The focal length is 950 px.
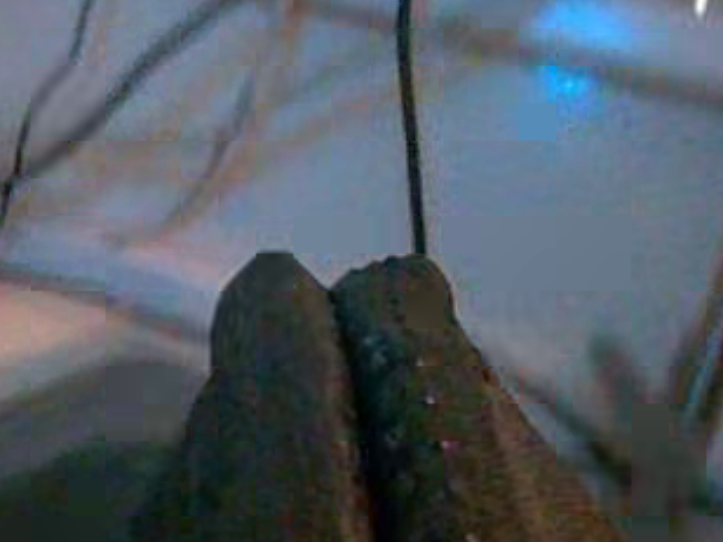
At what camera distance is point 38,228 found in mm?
569

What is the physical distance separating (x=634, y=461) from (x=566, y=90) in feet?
0.60

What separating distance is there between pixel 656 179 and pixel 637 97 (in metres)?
0.04

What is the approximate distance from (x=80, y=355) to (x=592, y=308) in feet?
0.86

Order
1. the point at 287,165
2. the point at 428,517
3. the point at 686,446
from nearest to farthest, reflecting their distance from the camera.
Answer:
the point at 428,517 < the point at 686,446 < the point at 287,165

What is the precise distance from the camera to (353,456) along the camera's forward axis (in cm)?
6.7

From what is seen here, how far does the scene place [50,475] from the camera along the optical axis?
1.143 ft

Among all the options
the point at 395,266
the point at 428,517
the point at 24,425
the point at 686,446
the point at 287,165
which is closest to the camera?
the point at 428,517

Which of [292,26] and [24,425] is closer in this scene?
[24,425]

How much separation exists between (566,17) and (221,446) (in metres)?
0.43

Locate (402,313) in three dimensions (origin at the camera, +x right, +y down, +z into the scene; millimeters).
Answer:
(3, 4, 82)

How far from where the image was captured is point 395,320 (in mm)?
81

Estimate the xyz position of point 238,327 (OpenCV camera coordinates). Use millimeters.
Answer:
(-11, 5, 80)

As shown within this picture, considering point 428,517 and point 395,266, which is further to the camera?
point 395,266

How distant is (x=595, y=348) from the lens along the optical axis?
502 millimetres

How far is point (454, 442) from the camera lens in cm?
6.7

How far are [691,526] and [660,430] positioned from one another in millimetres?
61

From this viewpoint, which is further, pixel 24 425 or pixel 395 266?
pixel 24 425

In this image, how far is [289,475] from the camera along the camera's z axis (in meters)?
0.06

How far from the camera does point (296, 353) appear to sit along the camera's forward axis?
0.242ft

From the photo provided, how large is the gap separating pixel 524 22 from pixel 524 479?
0.42 meters

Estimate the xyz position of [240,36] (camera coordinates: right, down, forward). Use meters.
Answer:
(-0.067, -0.129, 0.510)

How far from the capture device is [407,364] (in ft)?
0.24
